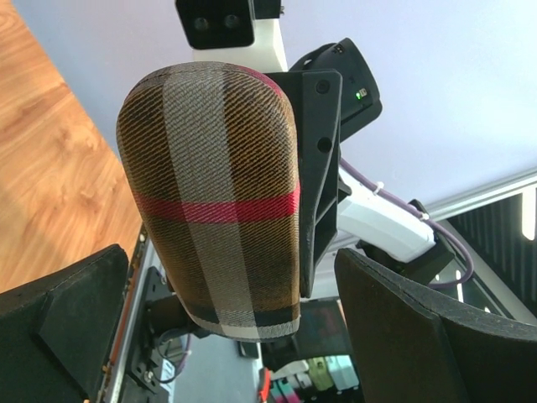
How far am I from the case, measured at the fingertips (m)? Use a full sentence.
The distance from the fingertips to the case is 0.035 m.
